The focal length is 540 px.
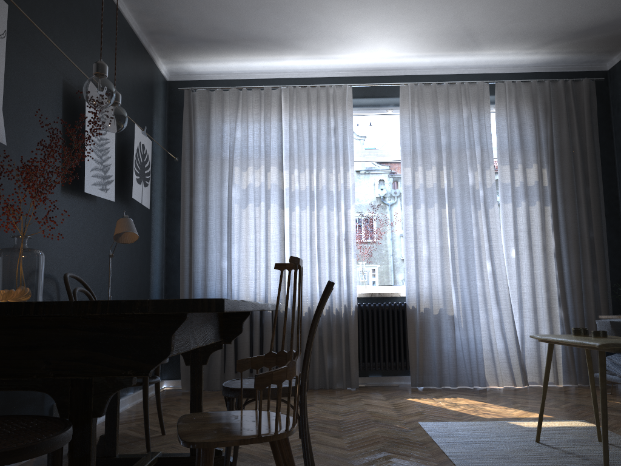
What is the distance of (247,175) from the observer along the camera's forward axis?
4975 millimetres

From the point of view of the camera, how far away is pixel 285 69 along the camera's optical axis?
5.20 meters

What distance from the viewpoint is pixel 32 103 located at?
276cm

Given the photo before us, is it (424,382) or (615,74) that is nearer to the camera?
(424,382)

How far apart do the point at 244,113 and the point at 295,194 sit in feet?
2.98

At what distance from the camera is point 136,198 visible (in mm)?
3990

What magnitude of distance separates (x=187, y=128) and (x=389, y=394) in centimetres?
298

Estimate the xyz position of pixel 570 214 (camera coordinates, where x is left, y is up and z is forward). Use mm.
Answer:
(-2342, 244, 4845)

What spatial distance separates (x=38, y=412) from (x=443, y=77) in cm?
442

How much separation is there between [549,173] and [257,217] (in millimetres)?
2694

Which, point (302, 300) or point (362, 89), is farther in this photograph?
point (362, 89)

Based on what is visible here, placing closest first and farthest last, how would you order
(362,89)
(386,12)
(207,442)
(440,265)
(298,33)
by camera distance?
1. (207,442)
2. (386,12)
3. (298,33)
4. (440,265)
5. (362,89)

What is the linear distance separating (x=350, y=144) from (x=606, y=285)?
2606 mm

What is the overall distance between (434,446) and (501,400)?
1.51 meters

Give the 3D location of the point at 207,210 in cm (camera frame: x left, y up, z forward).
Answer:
(95, 29, 494)

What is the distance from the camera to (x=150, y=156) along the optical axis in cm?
434

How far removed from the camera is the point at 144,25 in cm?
435

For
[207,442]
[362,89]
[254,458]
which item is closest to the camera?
[207,442]

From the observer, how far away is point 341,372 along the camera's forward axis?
4.71 metres

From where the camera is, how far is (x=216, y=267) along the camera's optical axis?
15.9ft

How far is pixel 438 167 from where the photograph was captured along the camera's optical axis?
16.1ft

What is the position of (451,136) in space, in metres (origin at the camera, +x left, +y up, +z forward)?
(-1.31, 0.97, 4.98)
